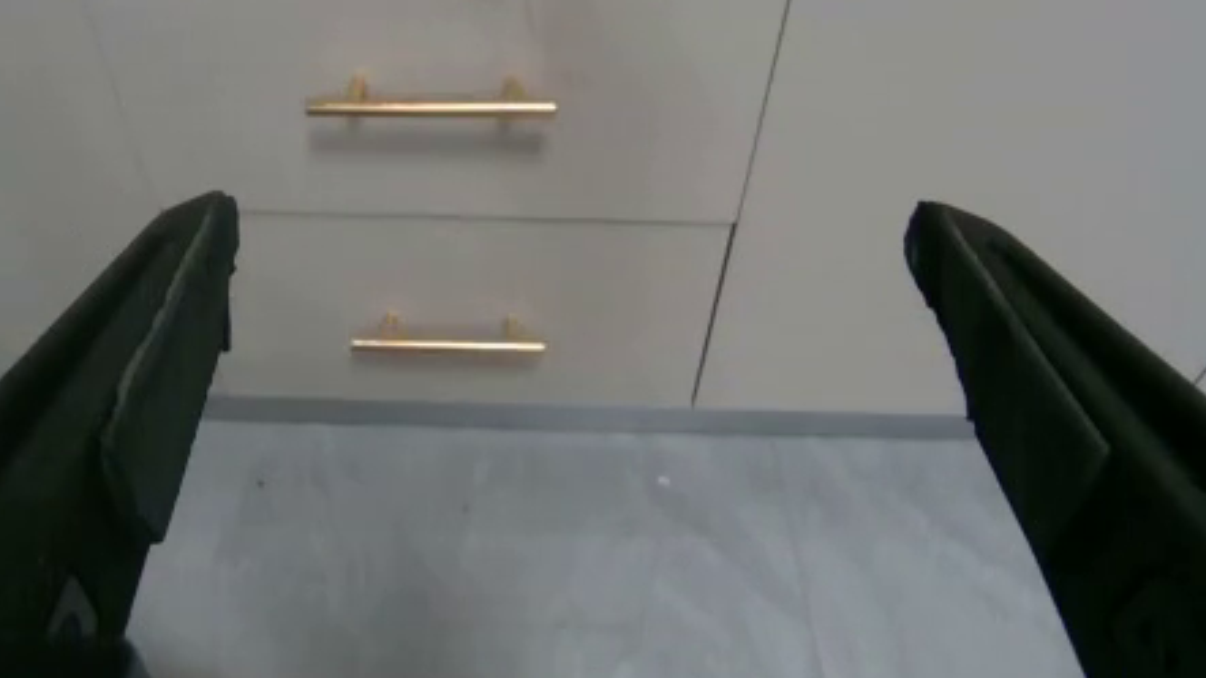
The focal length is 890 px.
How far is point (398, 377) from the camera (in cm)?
72.1
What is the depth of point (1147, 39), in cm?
49.7
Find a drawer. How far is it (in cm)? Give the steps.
Position in the image: (611, 4)
Edge pixels: (106, 52), (768, 68)
Apparent size = √((768 - 106)² + (68 - 52)²) = 662 px
True size ≈ 38.9 cm
Depth = focal length · true size / apparent size = 890 · 38.9 / 662 = 52.3 cm
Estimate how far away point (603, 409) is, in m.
0.805
